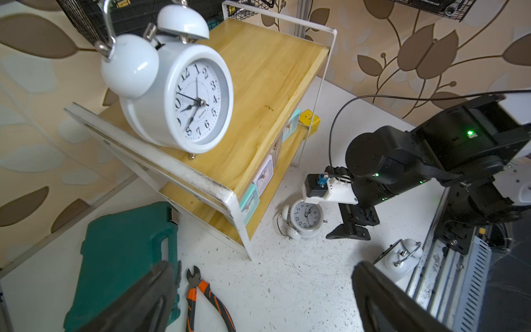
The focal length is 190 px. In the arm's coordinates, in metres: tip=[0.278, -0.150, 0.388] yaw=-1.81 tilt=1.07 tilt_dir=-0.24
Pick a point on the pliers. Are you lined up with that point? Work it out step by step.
Pliers: at (196, 281)
Spot straight below the gripper: (265, 293)
Error right in the image ≈ -0.151 m
Error up in the image ≈ 0.020 m
Image right, in the arm's axes = (cos(yaw), sin(yaw)) = (cos(-1.81), sin(-1.81)) = (-0.237, -0.972)
Image up, in the arm's axes = (-sin(yaw), cos(yaw)) = (0.972, -0.237)
Move = error right · image right + error up · image up = -0.151 · (-0.237, -0.972) + 0.020 · (0.972, -0.237) = (0.055, 0.142) m
Goal = tip + move = (0.278, -0.150) + (0.055, 0.142) = (0.333, -0.008) m
Length of the move = √(0.055² + 0.142²) = 0.152 m
Lined up (within 0.02 m)? 0.152 ≥ 0.02, so no
